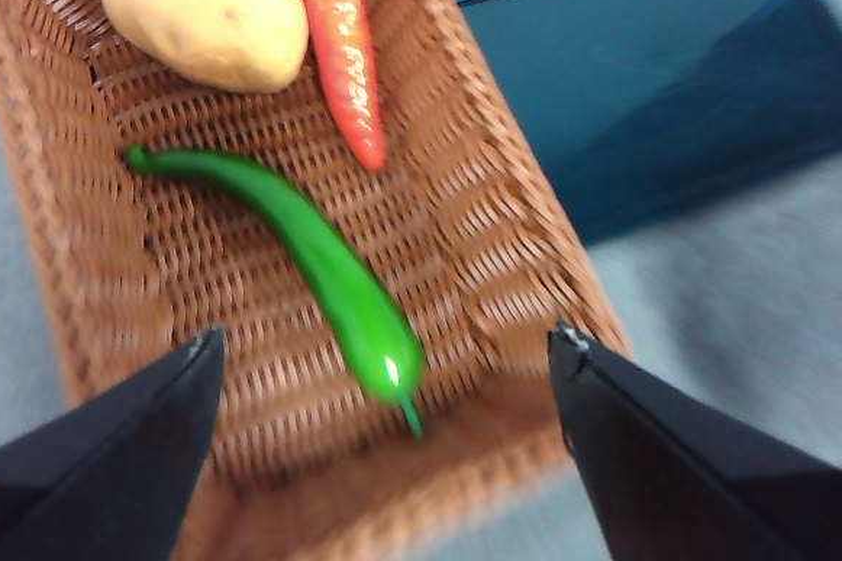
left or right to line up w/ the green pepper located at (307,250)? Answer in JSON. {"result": "left"}
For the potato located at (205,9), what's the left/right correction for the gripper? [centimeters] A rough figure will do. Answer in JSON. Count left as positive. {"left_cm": 8}
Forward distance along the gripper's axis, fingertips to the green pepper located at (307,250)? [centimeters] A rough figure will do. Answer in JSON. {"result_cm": 14}
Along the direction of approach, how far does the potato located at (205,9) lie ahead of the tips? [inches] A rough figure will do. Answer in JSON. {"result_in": 7}
